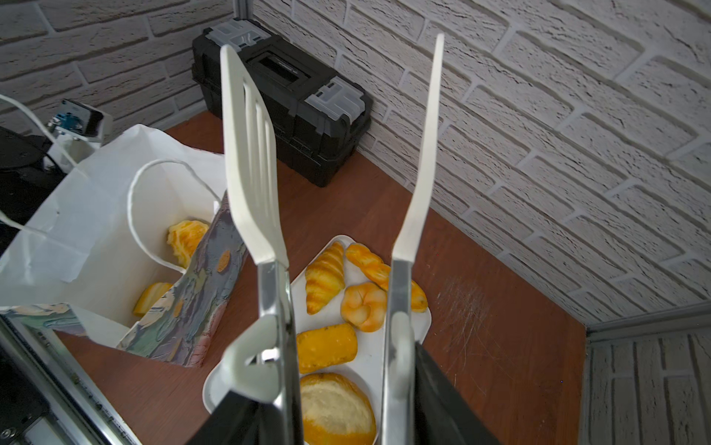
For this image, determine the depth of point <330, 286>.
About 0.477 metres

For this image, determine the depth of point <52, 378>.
About 0.364 metres

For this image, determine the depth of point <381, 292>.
About 0.502 metres

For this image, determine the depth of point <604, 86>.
About 0.390 metres

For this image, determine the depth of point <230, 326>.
About 0.444 metres

